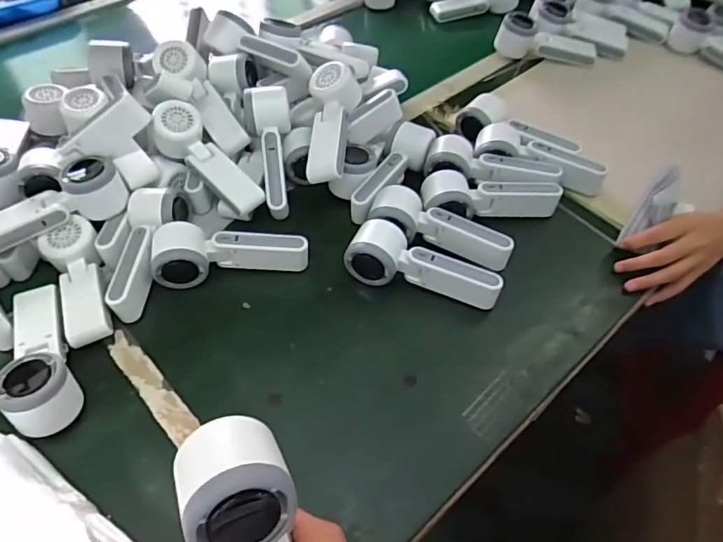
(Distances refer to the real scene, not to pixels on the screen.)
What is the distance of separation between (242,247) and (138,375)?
16.7 cm

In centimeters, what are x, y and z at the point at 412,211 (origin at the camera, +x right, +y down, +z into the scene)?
(5.9, -7.0, 62.1)

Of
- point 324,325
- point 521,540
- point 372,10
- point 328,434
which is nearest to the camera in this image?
point 328,434

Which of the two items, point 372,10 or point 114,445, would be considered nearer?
point 114,445

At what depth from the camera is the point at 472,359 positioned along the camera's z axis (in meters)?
0.543

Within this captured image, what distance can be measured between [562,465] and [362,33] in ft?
3.213

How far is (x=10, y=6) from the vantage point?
98.9cm

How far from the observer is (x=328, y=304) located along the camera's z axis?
0.581 meters

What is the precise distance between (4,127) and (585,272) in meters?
0.733

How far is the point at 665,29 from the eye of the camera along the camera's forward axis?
0.904 m

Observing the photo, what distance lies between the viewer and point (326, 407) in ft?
1.663

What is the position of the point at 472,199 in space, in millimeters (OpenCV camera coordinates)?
(132, -86, 637)

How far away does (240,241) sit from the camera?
57.9 cm

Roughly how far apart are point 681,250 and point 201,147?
558mm

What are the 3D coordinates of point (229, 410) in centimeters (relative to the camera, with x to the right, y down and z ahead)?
(-12.5, 13.2, 50.4)

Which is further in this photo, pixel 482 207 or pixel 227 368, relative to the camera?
pixel 482 207

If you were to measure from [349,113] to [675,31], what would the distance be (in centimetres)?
61.6

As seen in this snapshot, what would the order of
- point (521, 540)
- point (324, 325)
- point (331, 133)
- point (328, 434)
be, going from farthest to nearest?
point (521, 540), point (331, 133), point (324, 325), point (328, 434)

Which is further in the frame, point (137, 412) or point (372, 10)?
point (372, 10)

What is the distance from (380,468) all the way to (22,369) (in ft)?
1.061

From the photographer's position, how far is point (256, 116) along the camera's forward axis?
25.60 inches

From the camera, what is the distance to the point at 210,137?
2.200ft

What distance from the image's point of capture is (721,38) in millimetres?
869
